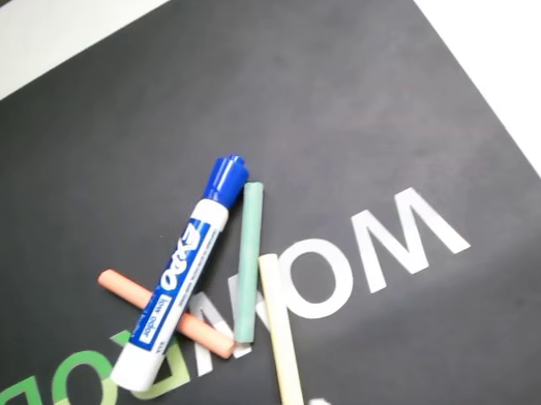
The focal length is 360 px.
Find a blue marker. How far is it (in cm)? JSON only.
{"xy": [180, 273], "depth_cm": 16.6}
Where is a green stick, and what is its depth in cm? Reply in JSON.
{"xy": [249, 259], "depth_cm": 17.7}
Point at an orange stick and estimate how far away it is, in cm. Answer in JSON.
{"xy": [121, 288], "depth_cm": 18.7}
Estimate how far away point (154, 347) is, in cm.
16.0
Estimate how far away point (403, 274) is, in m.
0.172
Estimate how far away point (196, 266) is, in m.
0.169
